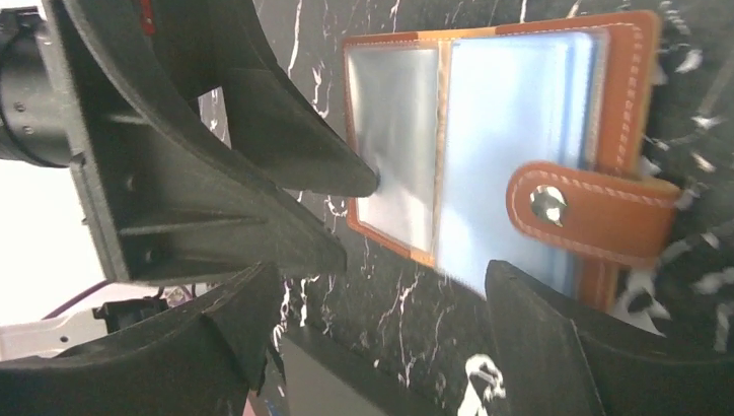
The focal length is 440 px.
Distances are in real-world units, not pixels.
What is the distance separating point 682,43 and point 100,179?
0.175 metres

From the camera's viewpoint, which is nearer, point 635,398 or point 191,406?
point 635,398

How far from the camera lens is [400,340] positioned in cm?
24.7

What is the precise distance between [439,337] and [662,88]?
0.147m

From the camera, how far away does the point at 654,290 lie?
0.417 ft

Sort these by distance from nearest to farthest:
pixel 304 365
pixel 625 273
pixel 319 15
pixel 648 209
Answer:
pixel 648 209
pixel 625 273
pixel 319 15
pixel 304 365

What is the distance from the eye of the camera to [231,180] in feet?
0.509

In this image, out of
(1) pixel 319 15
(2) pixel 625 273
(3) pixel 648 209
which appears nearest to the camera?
(3) pixel 648 209

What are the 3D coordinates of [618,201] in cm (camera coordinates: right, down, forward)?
(6.5, -0.2, 11.0)

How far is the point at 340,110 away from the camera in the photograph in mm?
263

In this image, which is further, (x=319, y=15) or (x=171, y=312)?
(x=319, y=15)

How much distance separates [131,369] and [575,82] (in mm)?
125

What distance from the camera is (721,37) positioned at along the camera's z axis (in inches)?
4.14

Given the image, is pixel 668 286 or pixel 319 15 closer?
pixel 668 286

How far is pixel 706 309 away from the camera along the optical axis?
116mm

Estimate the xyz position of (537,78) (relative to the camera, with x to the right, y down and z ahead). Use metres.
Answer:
(0.053, -0.040, 0.133)

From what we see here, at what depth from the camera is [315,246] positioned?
0.165 meters

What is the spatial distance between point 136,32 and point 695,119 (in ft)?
0.534

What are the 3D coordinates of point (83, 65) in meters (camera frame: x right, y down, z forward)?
(-0.083, -0.042, 0.132)

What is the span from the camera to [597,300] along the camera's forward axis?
13.4cm

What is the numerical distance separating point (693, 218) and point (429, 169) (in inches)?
3.82

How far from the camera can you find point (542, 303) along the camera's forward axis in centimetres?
9.6

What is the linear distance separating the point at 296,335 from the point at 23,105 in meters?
0.223
